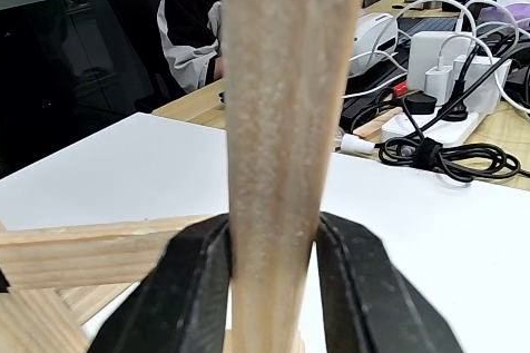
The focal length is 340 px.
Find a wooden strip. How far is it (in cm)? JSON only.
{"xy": [62, 257], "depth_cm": 12.8}
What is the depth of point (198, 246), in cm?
7.5
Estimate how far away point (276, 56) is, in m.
0.066
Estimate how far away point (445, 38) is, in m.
0.439
